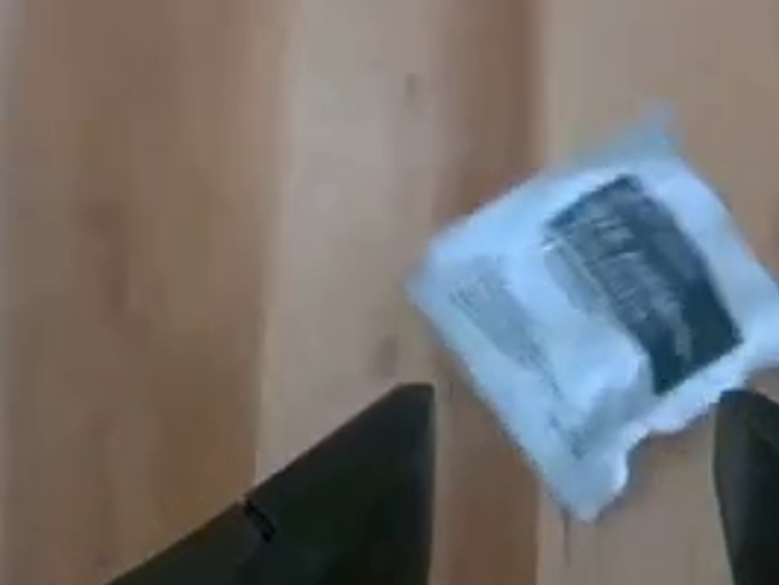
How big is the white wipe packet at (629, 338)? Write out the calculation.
Real span: about 4.8 cm
Edges: (518, 189), (691, 420)
Apparent span = sqrt((691 - 518)^2 + (420 - 189)^2) = 289 px
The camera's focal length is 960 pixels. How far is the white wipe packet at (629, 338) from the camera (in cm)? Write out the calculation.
Depth = focal length * real span / apparent span = 960 * 4.8 / 289 = 15.9 cm
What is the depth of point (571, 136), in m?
0.17
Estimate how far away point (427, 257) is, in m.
0.15
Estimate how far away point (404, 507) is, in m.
0.08
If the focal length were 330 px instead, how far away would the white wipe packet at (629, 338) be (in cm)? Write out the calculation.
Depth = focal length * real span / apparent span = 330 * 4.8 / 289 = 5.5 cm
